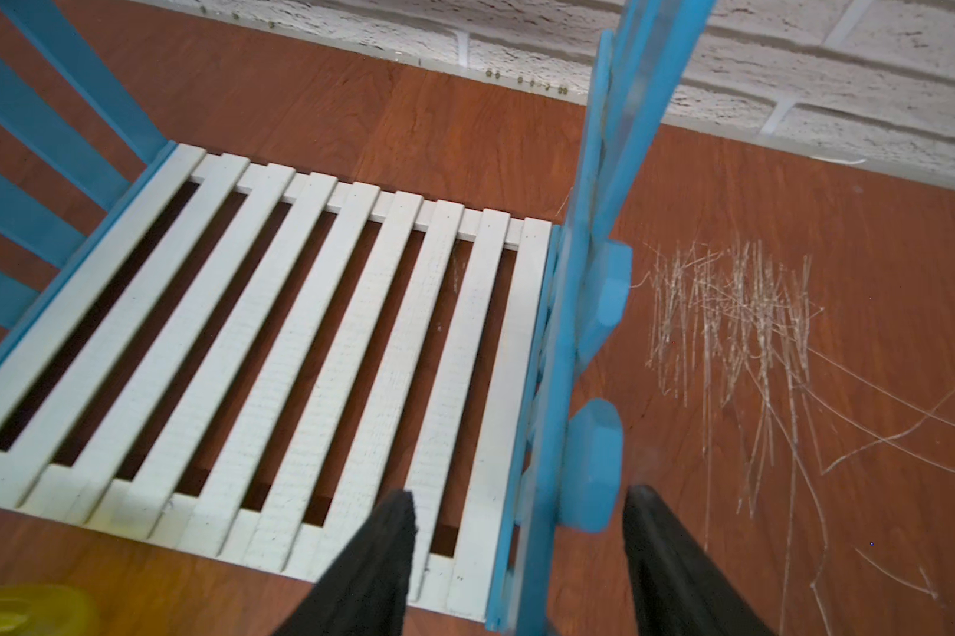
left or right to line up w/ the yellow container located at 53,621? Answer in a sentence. From the hand's current position, the yellow container located at 53,621 is to the left.
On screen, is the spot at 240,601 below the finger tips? Yes.
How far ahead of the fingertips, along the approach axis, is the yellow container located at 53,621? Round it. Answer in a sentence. The approach depth from the fingertips to the yellow container located at 53,621 is about 1 inch.
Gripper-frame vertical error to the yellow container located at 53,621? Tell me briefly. Move 10.2 cm down.
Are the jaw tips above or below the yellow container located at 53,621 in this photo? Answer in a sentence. In the photo, the jaw tips are above the yellow container located at 53,621.
